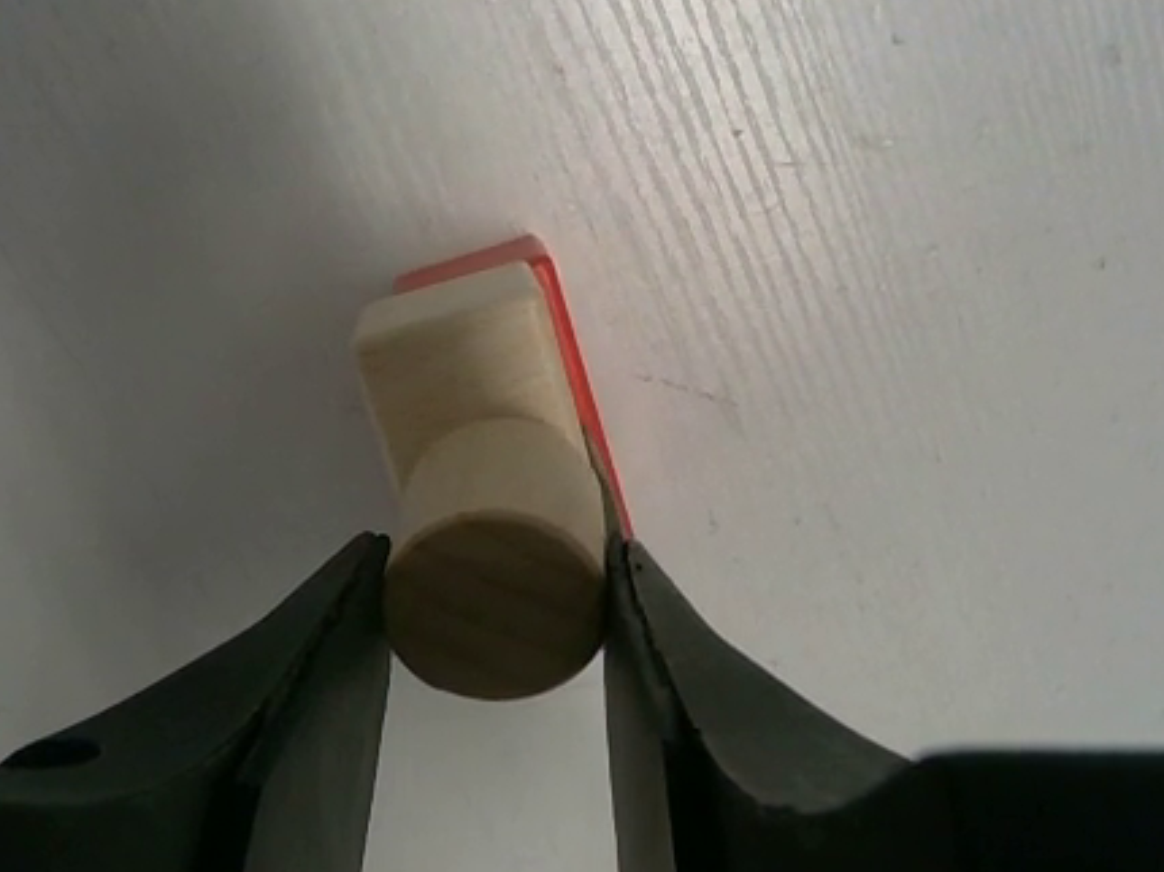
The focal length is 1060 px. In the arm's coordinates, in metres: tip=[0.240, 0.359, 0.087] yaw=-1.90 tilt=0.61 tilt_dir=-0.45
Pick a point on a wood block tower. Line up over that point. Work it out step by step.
Wood block tower: pixel (466, 350)
Going straight down, the gripper lands at: (500, 559)
Gap right in the picture ≈ -0.004 m
Gap up in the picture ≈ 0.028 m
Picture right, in the arm's axes = (cos(yaw), sin(yaw)) = (cos(-1.90), sin(-1.90)) = (-0.323, -0.946)
Picture up, in the arm's axes = (-sin(yaw), cos(yaw)) = (0.946, -0.323)
Move = gap right · picture right + gap up · picture up = -0.004 · (-0.323, -0.946) + 0.028 · (0.946, -0.323) = (0.028, -0.005) m
Target = tip + move = (0.240, 0.359) + (0.028, -0.005) = (0.268, 0.354) m
Distance to move = √(0.028² + (-0.005)²) = 0.028 m
Lined up before the move (within 0.02 m)? 0.028 ≥ 0.02, so no
